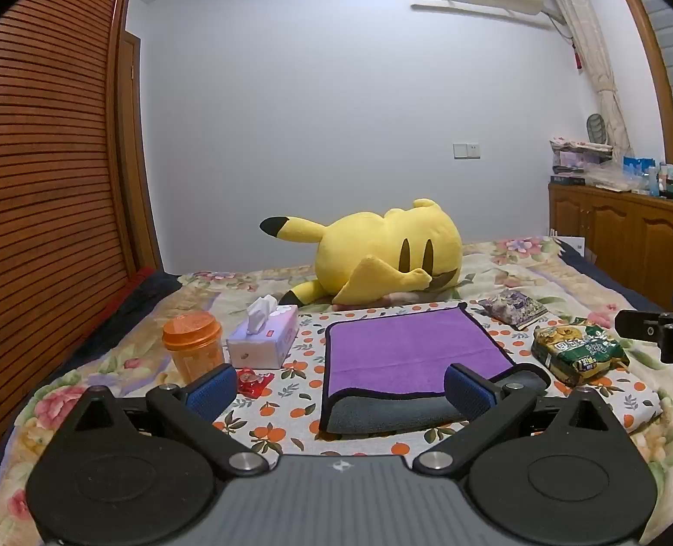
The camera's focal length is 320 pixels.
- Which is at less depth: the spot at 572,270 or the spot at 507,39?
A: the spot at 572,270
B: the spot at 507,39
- A
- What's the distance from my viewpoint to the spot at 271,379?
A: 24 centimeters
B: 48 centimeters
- B
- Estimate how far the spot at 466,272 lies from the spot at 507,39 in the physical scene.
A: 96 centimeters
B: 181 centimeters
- B
